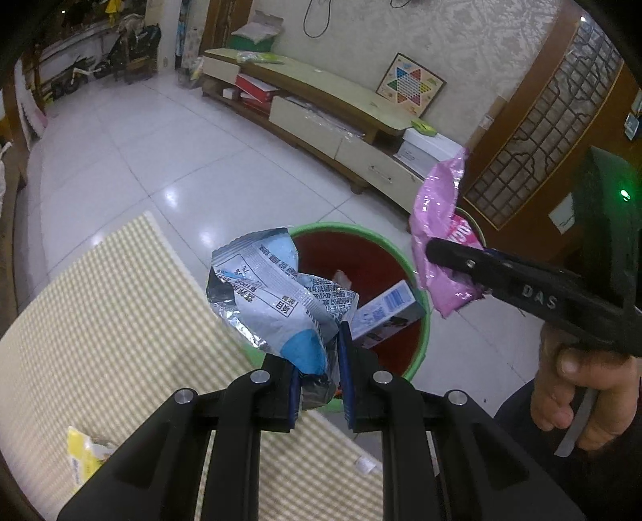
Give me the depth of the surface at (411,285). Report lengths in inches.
12.9 inches
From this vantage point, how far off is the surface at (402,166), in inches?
36.1 inches
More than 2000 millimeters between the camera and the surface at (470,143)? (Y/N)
N
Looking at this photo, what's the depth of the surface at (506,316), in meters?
1.033 meters
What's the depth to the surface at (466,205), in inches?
43.6 inches
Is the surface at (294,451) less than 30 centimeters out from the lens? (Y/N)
Y
